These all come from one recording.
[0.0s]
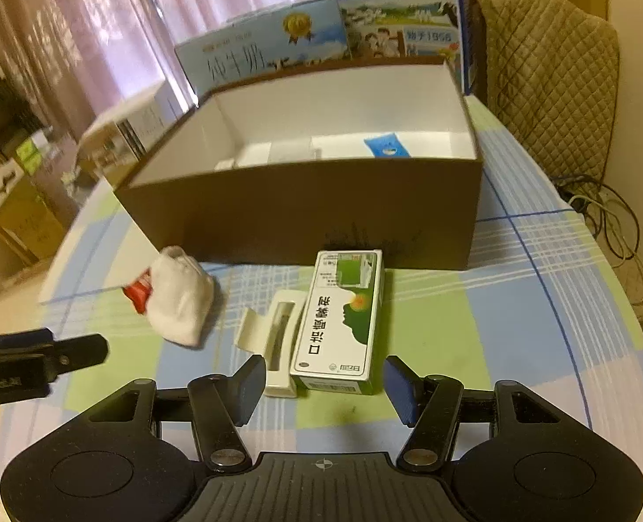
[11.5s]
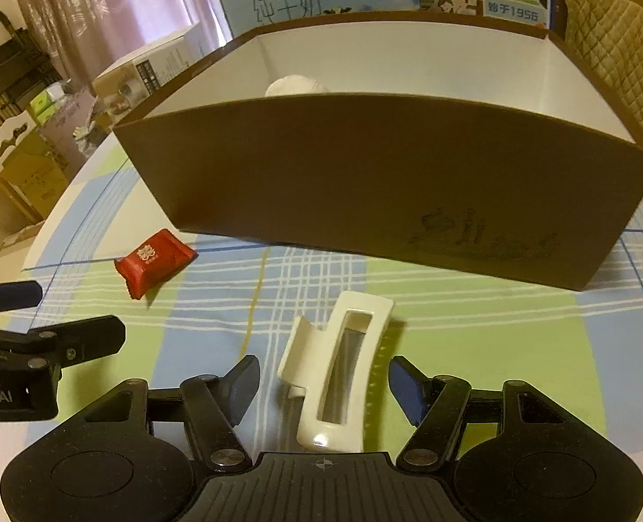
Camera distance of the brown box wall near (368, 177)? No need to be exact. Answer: 17cm.
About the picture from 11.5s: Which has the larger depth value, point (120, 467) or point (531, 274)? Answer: Point (531, 274).
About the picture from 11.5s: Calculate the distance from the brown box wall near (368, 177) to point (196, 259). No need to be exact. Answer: 16cm.
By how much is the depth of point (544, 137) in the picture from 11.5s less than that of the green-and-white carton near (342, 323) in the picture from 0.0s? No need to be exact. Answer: 12cm.
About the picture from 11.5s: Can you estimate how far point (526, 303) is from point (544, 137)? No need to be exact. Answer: 11cm.
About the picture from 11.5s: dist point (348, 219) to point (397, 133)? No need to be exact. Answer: 7cm.
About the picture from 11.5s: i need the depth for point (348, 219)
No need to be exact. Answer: 20cm.
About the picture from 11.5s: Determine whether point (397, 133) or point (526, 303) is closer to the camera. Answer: Point (397, 133).
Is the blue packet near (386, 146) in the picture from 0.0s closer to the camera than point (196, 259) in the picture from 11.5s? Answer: No.
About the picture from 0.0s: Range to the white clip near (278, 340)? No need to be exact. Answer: 24cm.
